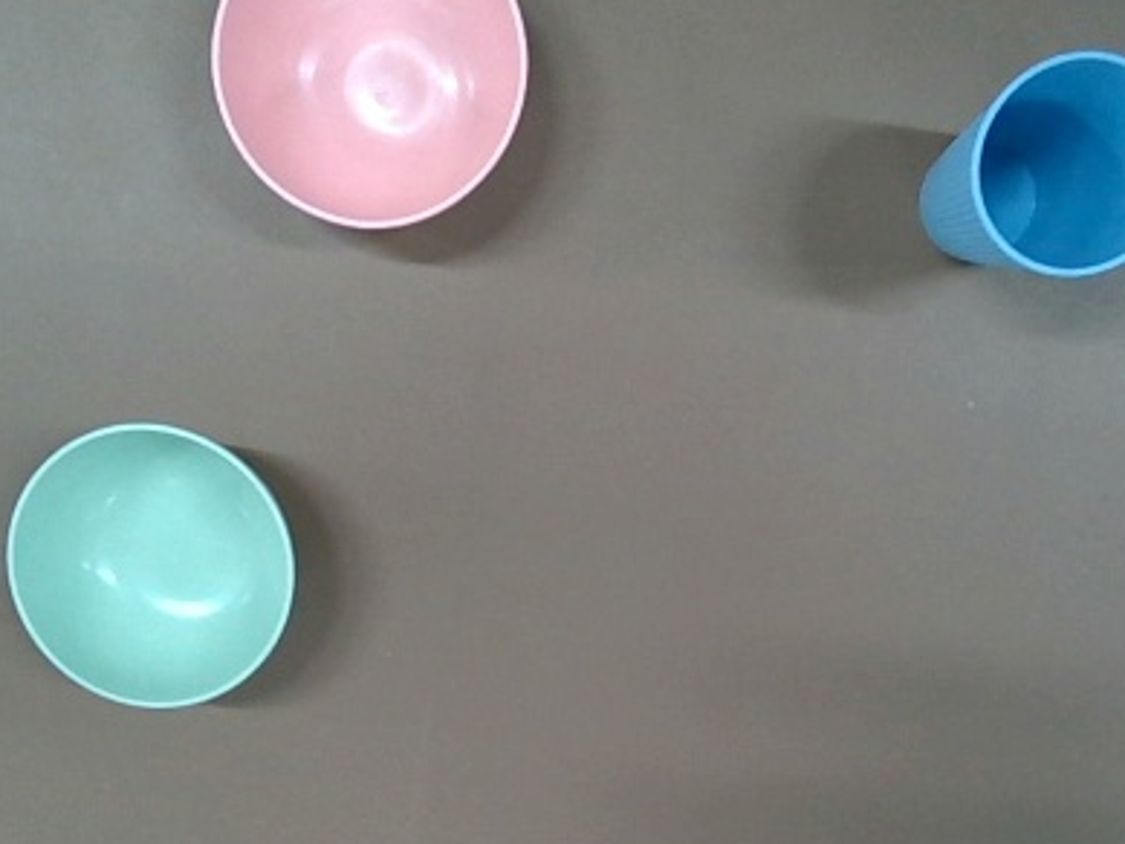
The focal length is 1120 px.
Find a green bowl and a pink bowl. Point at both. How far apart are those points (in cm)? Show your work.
Green bowl: pixel (151, 562), depth ≈ 56.9 cm
Pink bowl: pixel (368, 41), depth ≈ 51.8 cm
Difference in the image plane ≈ 26.9 cm
Depth difference = 56.9 - 51.8 = 5.1 cm
Total distance = √(difference in the image plane² + depth difference²) = √(26.9² + 5.1²) = 27.4 cm
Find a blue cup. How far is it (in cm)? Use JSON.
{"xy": [1062, 180], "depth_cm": 50.2}
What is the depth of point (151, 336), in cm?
55.4
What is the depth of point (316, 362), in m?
0.55
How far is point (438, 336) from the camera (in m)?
0.55
